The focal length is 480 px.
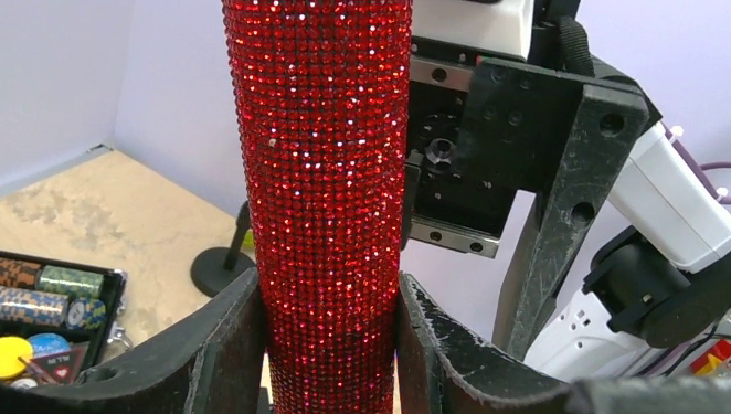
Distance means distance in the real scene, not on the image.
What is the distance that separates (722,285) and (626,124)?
1.084 feet

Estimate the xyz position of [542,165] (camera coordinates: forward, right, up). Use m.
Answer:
(0.183, 0.068, 0.016)

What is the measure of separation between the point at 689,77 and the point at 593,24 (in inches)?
5.42

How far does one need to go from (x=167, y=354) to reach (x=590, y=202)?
0.145 metres

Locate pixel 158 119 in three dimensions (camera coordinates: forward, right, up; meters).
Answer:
(0.889, -0.394, 0.165)

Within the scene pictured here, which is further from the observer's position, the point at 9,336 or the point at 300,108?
the point at 9,336

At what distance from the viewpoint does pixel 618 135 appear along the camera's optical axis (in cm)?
15.8

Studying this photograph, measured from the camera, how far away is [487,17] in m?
0.171

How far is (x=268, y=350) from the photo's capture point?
3.38 inches

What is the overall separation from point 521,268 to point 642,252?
0.333 metres

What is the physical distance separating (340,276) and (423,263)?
0.753 m

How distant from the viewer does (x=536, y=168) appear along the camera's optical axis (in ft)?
0.604

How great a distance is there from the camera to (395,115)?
0.104 meters

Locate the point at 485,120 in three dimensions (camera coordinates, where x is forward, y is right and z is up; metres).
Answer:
(0.179, 0.045, 0.032)

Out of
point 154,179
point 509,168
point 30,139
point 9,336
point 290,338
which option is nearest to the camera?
point 290,338

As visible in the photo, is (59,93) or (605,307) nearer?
(605,307)

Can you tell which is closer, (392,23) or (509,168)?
(392,23)

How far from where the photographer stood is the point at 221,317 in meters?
0.099

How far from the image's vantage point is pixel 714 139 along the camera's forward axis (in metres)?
0.625

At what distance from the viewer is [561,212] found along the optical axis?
16.7 cm

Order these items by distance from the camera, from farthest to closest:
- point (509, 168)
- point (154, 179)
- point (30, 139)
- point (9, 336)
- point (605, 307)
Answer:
1. point (154, 179)
2. point (30, 139)
3. point (9, 336)
4. point (605, 307)
5. point (509, 168)

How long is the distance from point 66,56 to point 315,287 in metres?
0.808

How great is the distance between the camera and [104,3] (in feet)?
2.435
